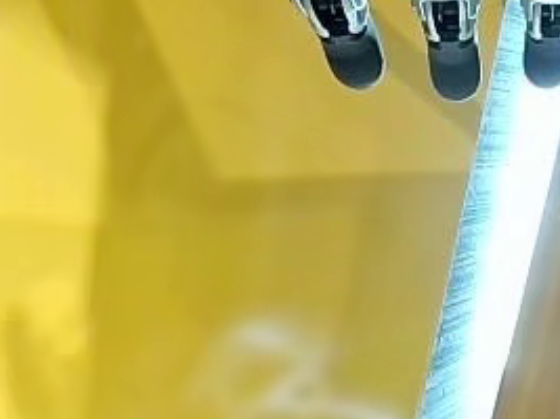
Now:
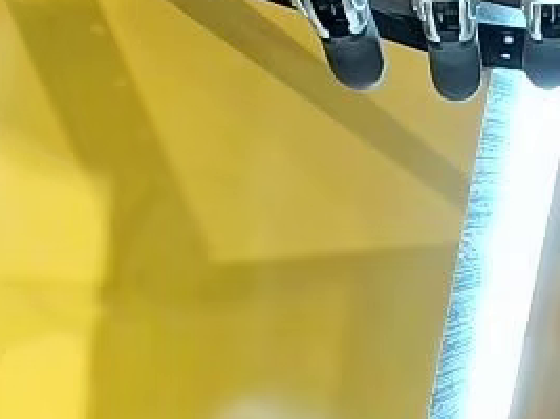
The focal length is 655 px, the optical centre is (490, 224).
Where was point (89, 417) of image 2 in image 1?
[90, 331]
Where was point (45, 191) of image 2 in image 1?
[35, 95]
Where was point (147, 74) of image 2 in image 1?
out of view
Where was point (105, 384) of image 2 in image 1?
[106, 298]
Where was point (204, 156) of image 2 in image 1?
[204, 65]
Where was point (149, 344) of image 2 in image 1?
[151, 260]
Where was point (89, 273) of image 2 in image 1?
[85, 184]
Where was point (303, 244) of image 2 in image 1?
[308, 163]
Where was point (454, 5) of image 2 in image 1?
on the gripper
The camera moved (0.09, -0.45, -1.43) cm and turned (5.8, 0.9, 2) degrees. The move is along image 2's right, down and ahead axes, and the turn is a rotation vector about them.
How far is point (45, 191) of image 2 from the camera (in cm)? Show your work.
Match in image 1: (35, 95)
Lens distortion: small
With the camera's turn undone = (35, 95) rotated by (-5.8, -0.9, -2) degrees = (23, 178)
Shift in x = 23 - 45 = -22 px
Pixels from centre = 23 - 490 = -467 px
Depth = (focal length · move right - pixels from centre · move ahead) / shift = (655 · 0.09 - (-467) · (-1.43)) / (-22) = (58.95 - 667.81) / (-22) = -608.86 / (-22) = 27.7 cm
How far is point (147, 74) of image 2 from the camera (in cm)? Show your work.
Match in image 1: out of view, so can't triangulate
Estimated depth ≈ 30.9 cm
